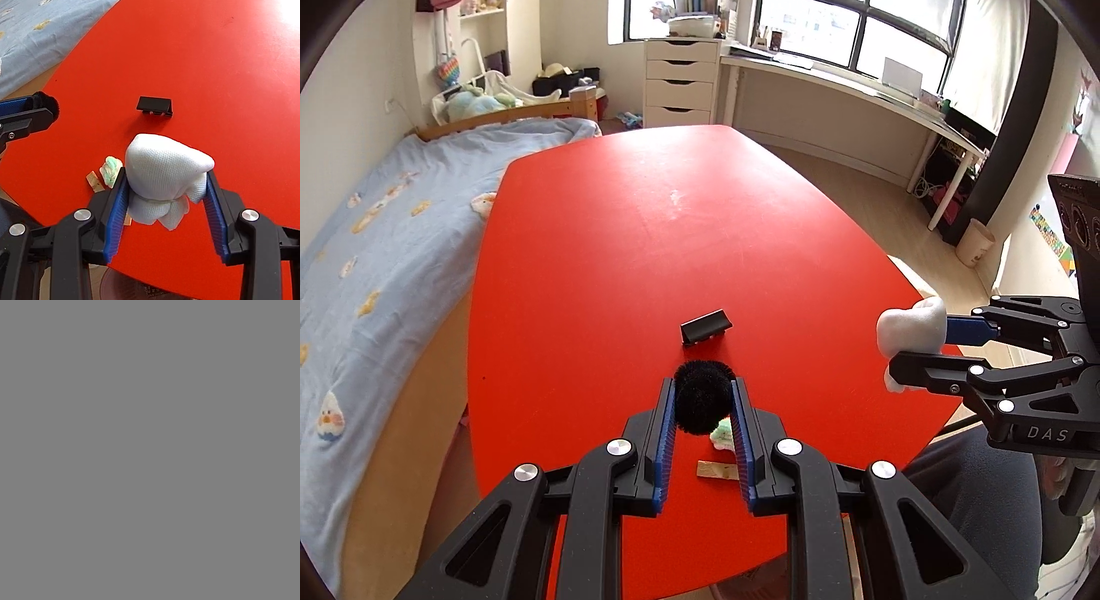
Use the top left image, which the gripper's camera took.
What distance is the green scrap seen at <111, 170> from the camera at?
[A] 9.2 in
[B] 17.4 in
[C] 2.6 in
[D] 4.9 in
[A]
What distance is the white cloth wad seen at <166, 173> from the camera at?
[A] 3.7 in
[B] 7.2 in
[A]
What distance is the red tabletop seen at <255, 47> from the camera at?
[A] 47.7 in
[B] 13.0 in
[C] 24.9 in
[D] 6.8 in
[B]
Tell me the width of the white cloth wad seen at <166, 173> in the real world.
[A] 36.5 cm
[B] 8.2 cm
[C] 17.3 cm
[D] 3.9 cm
[D]
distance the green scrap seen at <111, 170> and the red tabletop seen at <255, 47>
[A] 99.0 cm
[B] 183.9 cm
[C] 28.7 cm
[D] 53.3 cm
[C]
